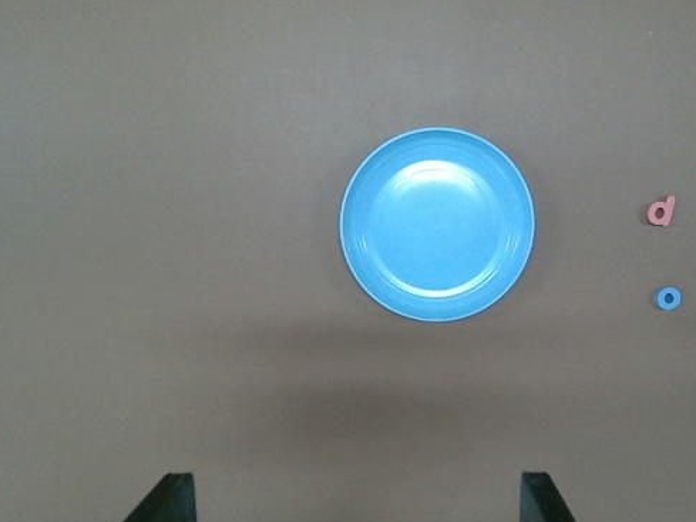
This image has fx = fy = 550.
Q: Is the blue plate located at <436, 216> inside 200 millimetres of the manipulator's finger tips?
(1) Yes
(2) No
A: 2
